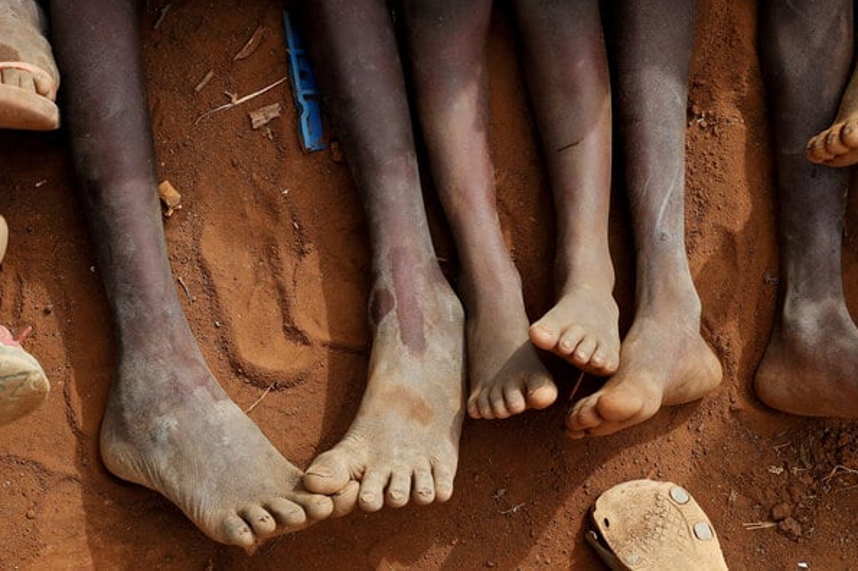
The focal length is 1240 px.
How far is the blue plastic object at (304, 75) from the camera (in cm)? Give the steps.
Endpoints: (288, 13), (316, 152)
Physical size: about 26.8 cm
Size in the image = sqrt((316 - 288)^2 + (152 - 13)^2) = 142 px
Distance from the camera = focal length * physical size / size in the image = 1240 * 26.8 / 142 = 234.0 cm
